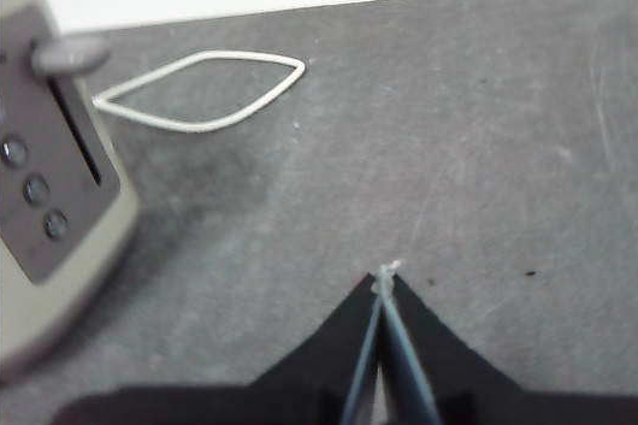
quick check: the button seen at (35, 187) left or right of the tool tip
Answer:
left
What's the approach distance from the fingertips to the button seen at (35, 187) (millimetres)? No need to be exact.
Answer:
131
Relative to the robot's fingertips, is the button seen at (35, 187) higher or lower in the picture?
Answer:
higher
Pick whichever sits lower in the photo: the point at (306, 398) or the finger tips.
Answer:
the point at (306, 398)
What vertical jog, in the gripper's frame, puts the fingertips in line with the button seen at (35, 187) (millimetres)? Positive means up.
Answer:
-23
